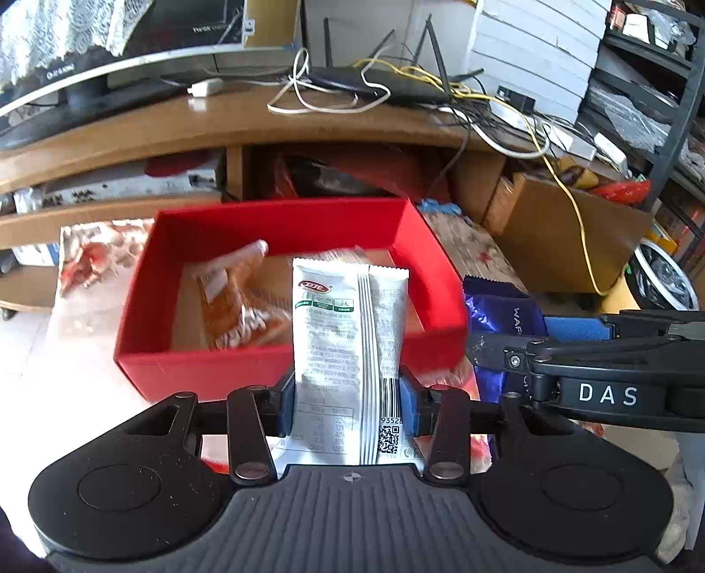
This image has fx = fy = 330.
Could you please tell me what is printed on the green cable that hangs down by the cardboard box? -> The hanging cable is yellow, with no readable print.
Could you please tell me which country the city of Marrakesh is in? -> Marrakesh is in Morocco.
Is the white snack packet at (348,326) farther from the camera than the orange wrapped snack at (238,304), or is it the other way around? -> the orange wrapped snack
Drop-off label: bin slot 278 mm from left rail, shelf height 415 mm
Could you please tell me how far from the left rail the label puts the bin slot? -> 278 mm
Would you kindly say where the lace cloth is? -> The lace cloth is draped over the top of the monitor at the upper left.
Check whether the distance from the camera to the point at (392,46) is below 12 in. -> no
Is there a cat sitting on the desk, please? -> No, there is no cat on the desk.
